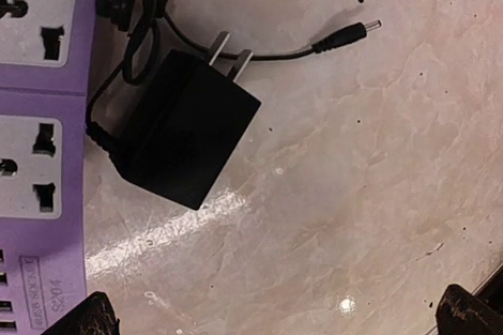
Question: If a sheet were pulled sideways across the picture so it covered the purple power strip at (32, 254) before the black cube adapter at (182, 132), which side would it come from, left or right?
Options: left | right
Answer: left

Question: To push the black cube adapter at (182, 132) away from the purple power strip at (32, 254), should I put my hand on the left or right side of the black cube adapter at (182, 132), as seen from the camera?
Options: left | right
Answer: left

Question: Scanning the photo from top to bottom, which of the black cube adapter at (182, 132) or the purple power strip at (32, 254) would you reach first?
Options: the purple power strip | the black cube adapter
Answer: the black cube adapter

